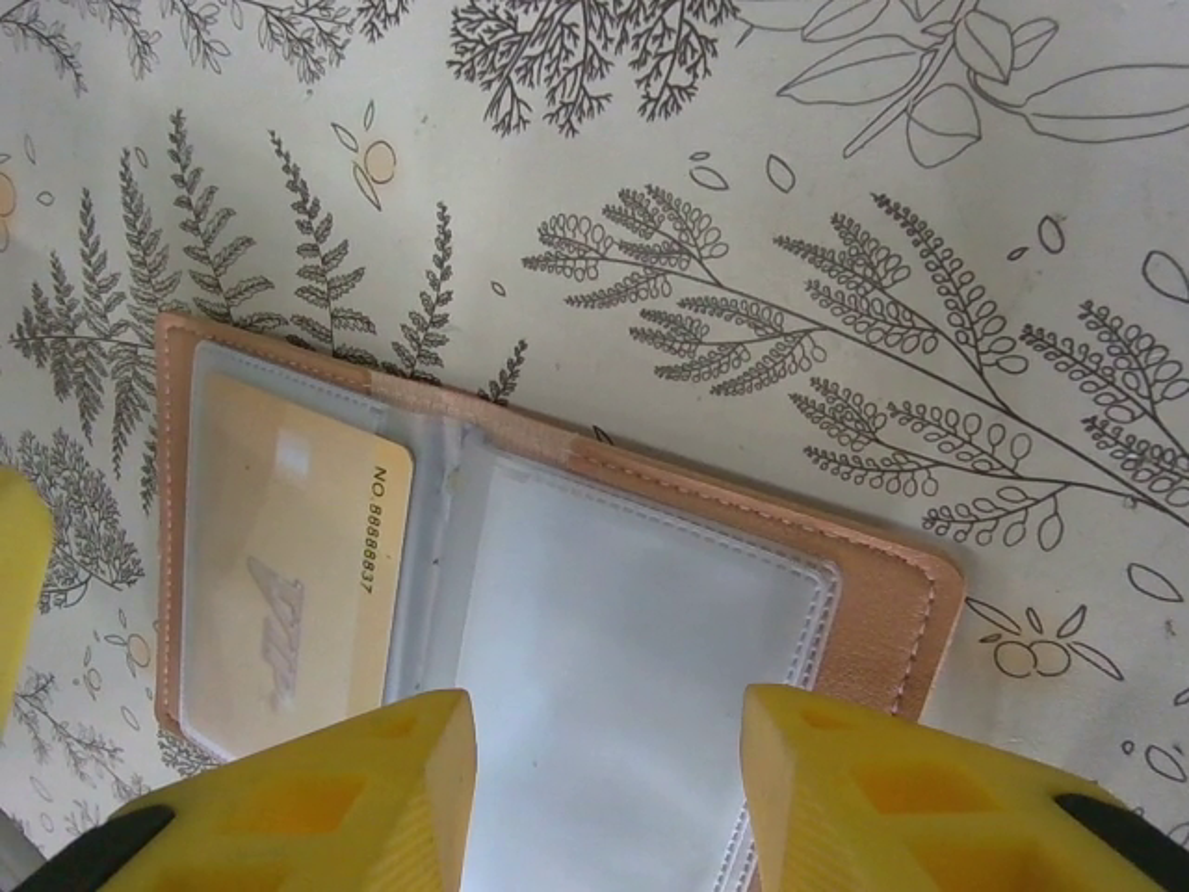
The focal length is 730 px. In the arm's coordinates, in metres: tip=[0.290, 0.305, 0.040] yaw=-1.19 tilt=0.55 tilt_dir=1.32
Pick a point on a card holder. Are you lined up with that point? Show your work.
Card holder: at (890, 599)
Going straight down, the gripper lands at: (682, 645)
Offset right in the picture ≈ 0.031 m
Offset up in the picture ≈ 0.012 m
Picture right, in the arm's axes = (cos(yaw), sin(yaw)) = (cos(-1.19), sin(-1.19)) = (0.372, -0.928)
Picture up, in the arm's axes = (-sin(yaw), cos(yaw)) = (0.928, 0.372)
Move = offset right · picture right + offset up · picture up = 0.031 · (0.372, -0.928) + 0.012 · (0.928, 0.372) = (0.023, -0.024) m
Goal = tip + move = (0.290, 0.305) + (0.023, -0.024) = (0.313, 0.281) m
Length of the move = √(0.023² + (-0.024)²) = 0.033 m
Lined up (within 0.02 m)? 0.033 ≥ 0.02, so no
